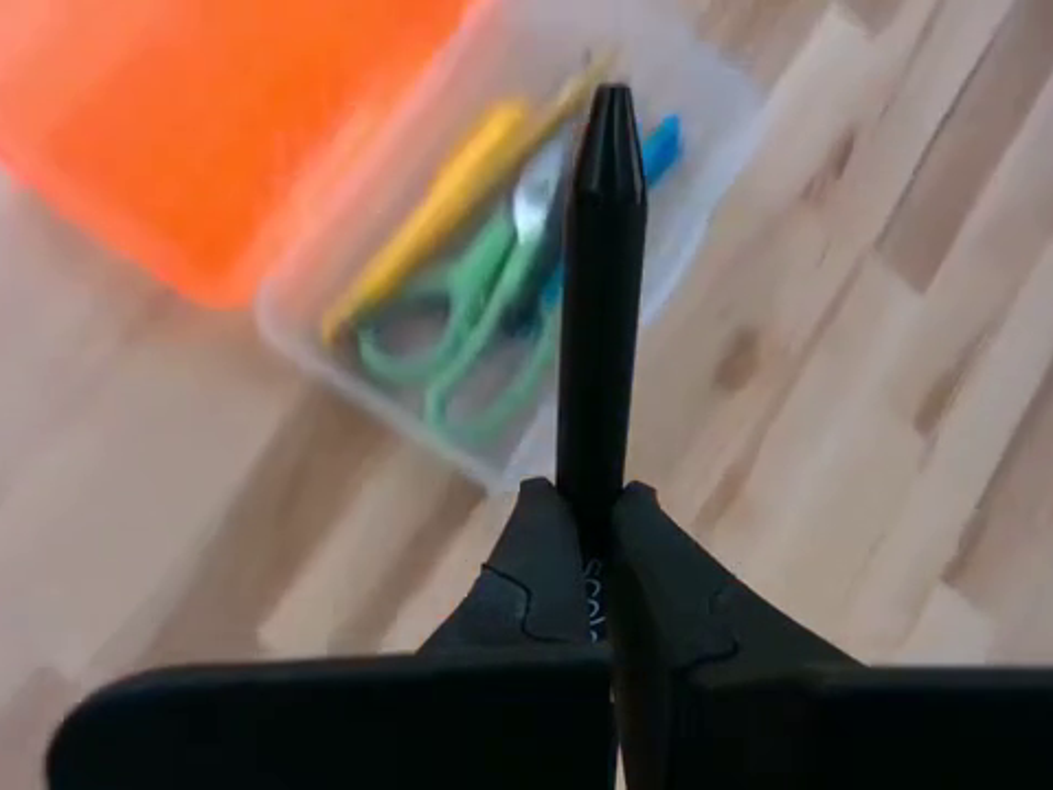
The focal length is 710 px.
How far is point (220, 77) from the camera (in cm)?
28.8
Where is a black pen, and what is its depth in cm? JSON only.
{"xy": [599, 308], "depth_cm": 8.6}
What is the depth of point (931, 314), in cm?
38.1
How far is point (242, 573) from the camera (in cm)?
28.2
